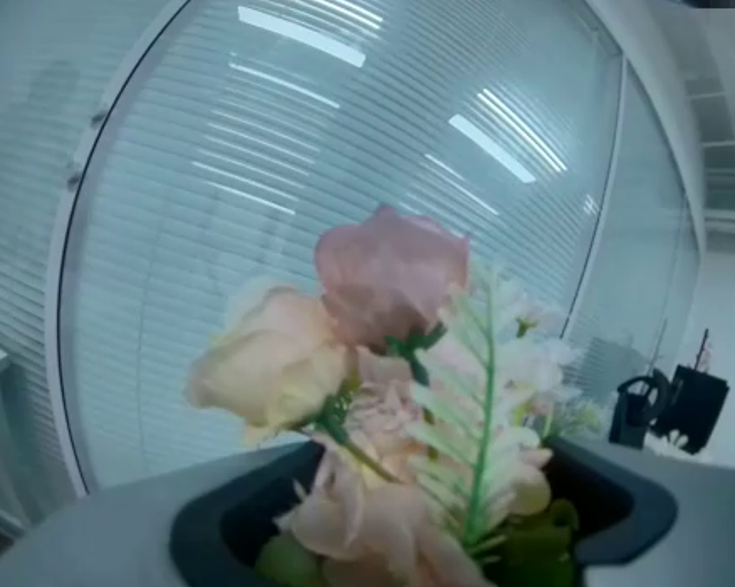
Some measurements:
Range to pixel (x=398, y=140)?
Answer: 434 mm
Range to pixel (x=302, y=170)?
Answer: 401 mm
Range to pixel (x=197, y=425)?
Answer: 427 mm
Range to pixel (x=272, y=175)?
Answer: 389 mm
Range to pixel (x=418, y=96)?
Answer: 426 mm
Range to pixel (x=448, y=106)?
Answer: 444 mm
